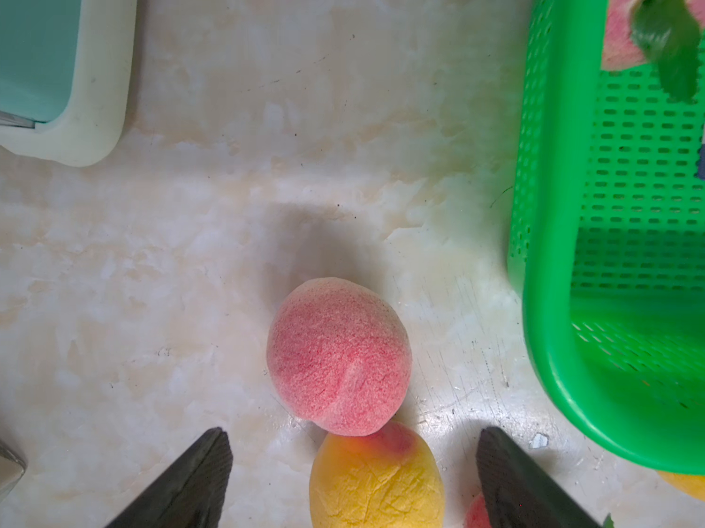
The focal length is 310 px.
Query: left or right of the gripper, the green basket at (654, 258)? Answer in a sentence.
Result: I'd say right.
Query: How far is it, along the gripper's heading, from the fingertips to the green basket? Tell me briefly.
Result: The green basket: 11.4 centimetres.
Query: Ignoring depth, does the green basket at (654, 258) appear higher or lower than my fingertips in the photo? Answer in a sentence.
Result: In the photo, the green basket at (654, 258) appears higher than the fingertips.
